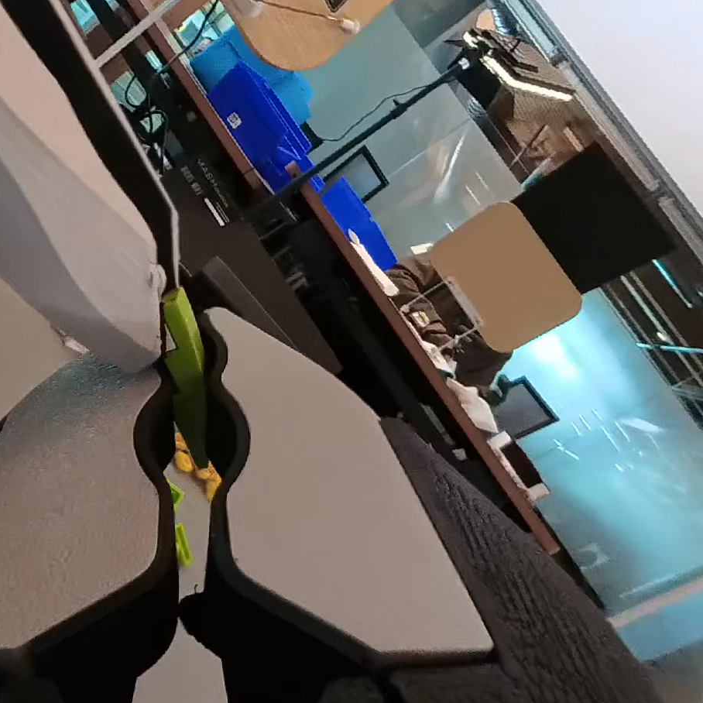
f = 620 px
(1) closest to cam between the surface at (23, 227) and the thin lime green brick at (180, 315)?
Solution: The surface at (23, 227) is nearer the lens.
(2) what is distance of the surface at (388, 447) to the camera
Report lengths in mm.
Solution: 94 mm, roughly.
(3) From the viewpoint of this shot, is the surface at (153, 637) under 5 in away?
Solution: Yep.
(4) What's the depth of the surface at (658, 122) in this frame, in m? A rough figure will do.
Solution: It's roughly 3.82 m from the lens.
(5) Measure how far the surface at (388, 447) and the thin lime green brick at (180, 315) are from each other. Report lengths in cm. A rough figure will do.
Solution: ~4 cm
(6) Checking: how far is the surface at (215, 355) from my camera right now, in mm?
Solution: Depth: 110 mm.
